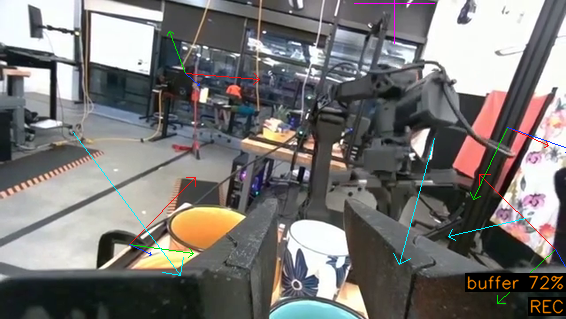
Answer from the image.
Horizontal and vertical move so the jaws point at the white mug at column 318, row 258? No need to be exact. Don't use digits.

right by twenty-five millimetres / down by one hundred fifty-six millimetres

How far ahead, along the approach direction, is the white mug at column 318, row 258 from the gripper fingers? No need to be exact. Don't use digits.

one hundred sixty-nine millimetres

